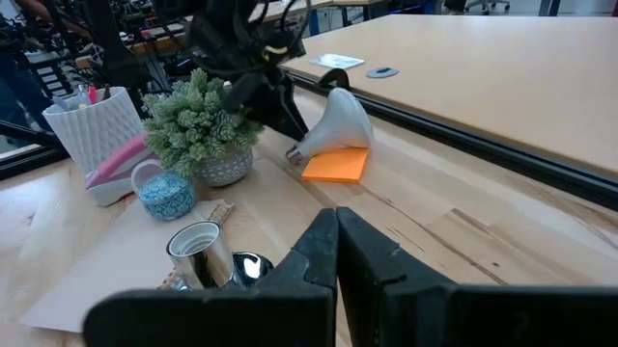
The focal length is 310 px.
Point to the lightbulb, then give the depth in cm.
(344, 118), 40.8 centimeters
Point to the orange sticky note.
(332, 165)
